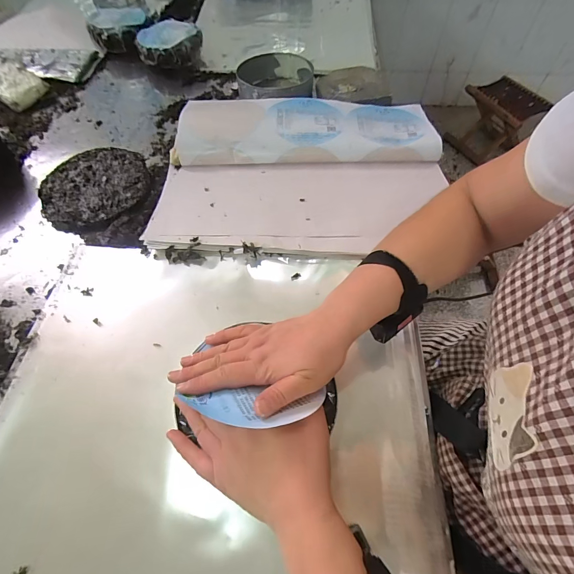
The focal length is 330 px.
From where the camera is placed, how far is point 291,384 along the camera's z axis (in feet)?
1.022

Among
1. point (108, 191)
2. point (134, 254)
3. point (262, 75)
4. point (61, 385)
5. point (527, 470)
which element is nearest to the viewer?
point (527, 470)

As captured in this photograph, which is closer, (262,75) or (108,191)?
(108,191)

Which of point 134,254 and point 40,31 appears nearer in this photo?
point 134,254

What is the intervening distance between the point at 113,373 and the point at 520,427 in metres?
0.442

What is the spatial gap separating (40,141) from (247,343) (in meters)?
0.734

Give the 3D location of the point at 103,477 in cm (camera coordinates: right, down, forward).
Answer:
(-21.2, 22.0, 38.6)

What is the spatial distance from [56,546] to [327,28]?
4.762 feet

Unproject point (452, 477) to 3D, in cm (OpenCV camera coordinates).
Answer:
(17.4, 20.0, 35.0)

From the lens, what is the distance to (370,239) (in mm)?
533

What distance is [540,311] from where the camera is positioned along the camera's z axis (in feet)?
0.711

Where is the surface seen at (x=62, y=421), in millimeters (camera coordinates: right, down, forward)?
(-274, 164, 407)

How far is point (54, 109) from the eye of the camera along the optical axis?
0.798m

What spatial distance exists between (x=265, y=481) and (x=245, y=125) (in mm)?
610

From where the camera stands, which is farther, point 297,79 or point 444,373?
point 297,79

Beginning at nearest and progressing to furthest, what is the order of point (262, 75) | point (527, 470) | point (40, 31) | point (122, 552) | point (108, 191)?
point (527, 470) < point (122, 552) < point (108, 191) < point (262, 75) < point (40, 31)

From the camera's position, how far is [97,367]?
443mm

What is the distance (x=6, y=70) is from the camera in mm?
806

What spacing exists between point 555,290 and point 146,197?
0.610 m

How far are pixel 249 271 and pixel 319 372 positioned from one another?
0.248 metres

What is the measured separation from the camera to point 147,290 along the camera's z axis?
0.510 metres

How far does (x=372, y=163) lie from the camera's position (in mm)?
641

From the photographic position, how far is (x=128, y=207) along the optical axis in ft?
1.970
